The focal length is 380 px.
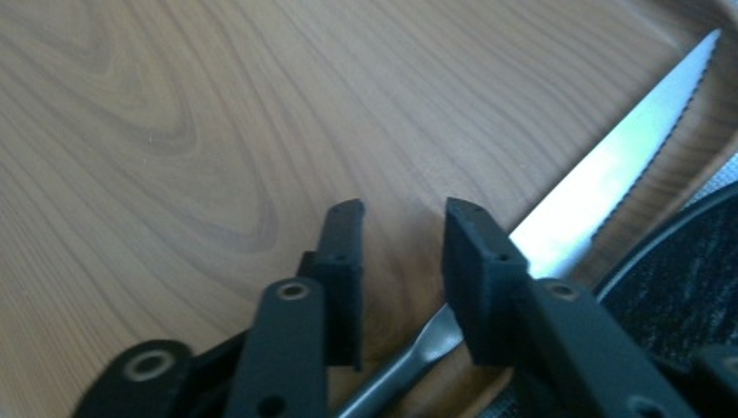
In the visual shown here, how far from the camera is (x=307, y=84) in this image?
0.131 meters

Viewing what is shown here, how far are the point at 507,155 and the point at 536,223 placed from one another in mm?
23

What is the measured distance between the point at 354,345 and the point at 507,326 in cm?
3.1

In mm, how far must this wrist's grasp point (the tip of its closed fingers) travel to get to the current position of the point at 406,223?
12

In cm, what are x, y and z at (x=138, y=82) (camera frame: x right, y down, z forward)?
(-8.4, -4.6, 13.7)

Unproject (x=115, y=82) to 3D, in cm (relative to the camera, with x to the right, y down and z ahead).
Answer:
(-9.3, -4.6, 13.9)

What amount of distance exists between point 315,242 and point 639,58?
0.392 ft

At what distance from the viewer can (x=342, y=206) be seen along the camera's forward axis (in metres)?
0.100

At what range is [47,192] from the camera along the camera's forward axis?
138 millimetres

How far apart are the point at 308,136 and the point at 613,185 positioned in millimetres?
98

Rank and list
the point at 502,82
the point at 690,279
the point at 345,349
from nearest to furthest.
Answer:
the point at 345,349, the point at 690,279, the point at 502,82

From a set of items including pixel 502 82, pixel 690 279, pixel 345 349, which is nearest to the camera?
pixel 345 349

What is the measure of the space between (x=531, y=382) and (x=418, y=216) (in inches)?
2.58

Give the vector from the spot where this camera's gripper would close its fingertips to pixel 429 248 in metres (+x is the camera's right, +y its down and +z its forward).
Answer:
(0.011, 0.006, 0.010)

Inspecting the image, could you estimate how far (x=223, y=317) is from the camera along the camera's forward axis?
5.02 inches

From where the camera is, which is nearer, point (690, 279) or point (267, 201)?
point (690, 279)

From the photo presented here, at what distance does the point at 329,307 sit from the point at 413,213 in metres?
0.057

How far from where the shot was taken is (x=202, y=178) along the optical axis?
0.132 meters

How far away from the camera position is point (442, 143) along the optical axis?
12.4cm

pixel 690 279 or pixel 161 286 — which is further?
pixel 161 286

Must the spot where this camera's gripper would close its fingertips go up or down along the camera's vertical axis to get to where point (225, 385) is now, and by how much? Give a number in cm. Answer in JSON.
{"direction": "down", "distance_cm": 2.3}

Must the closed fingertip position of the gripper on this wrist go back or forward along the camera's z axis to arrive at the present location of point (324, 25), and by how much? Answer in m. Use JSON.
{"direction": "forward", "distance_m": 0.019}

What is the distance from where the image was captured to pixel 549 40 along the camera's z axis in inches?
4.85

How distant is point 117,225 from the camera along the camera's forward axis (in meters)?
0.134

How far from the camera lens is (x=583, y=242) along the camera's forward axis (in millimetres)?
115

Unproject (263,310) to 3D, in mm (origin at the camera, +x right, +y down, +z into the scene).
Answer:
(-17, 17, 63)
